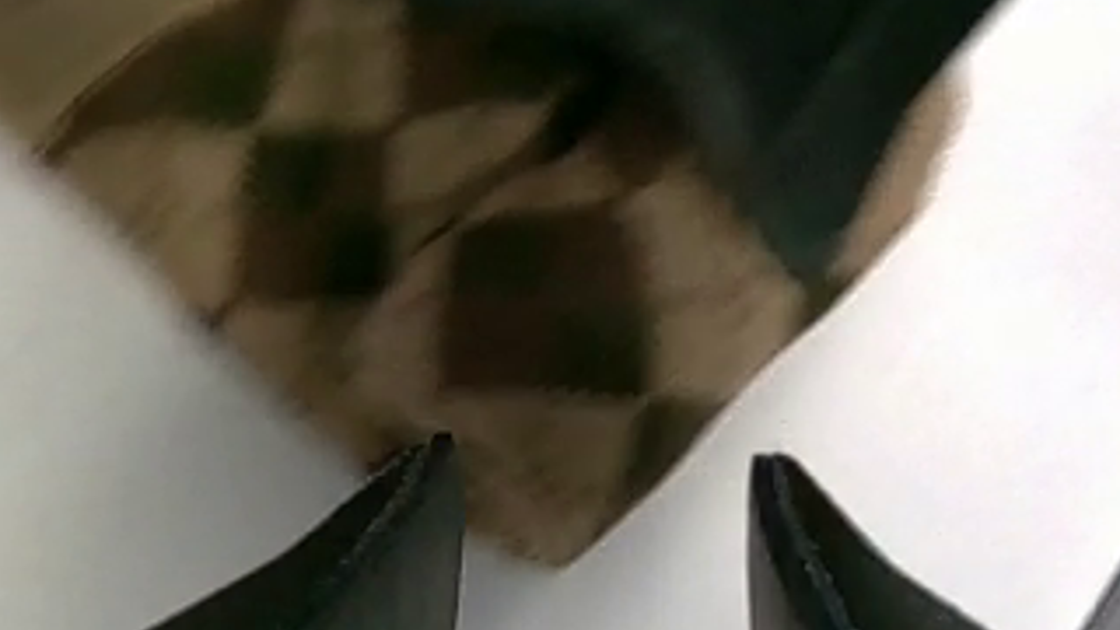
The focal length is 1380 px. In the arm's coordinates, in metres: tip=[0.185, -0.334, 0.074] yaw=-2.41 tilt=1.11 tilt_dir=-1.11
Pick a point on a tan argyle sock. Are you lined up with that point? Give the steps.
Tan argyle sock: pixel (446, 229)
Where the gripper would land, going straight down: (506, 487)
Gap right in the image: about -0.003 m
Gap up in the image: about 0.036 m
Image right, in the arm's axes = (cos(yaw), sin(yaw)) = (cos(-2.41), sin(-2.41)) = (-0.744, -0.668)
Image up, in the arm's axes = (-sin(yaw), cos(yaw)) = (0.668, -0.744)
Move = gap right * image right + gap up * image up = -0.003 * (-0.744, -0.668) + 0.036 * (0.668, -0.744) = (0.026, -0.025) m
New position = tip + move = (0.185, -0.334) + (0.026, -0.025) = (0.211, -0.359) m
Length of the move = sqrt(0.026^2 + (-0.025)^2) = 0.036 m
Lined up (within 0.02 m)? 0.036 >= 0.02, so no
